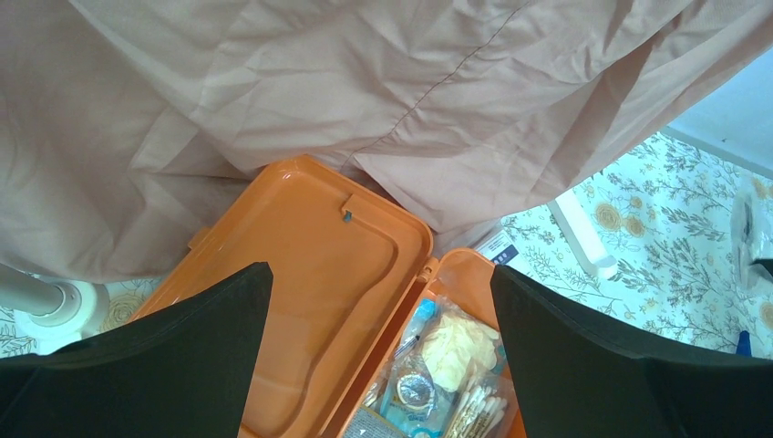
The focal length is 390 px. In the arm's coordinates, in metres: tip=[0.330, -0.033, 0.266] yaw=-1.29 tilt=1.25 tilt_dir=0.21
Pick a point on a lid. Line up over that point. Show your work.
Lid: at (345, 246)
Where the gripper would land: (335, 323)
Error right in the image ≈ 0.005 m
Error up in the image ≈ 0.063 m
Image right, in the arm's axes = (cos(yaw), sin(yaw)) = (cos(-1.29), sin(-1.29)) = (0.277, -0.961)
Image up, in the arm's axes = (-sin(yaw), cos(yaw)) = (0.961, 0.277)
Move = error right · image right + error up · image up = 0.005 · (0.277, -0.961) + 0.063 · (0.961, 0.277) = (0.062, 0.013) m
Target = tip + move = (0.330, -0.033) + (0.062, 0.013) = (0.392, -0.020) m
Length of the move = √(0.062² + 0.013²) = 0.063 m
Lined up already (within 0.02 m)? 0.063 ≥ 0.02, so no
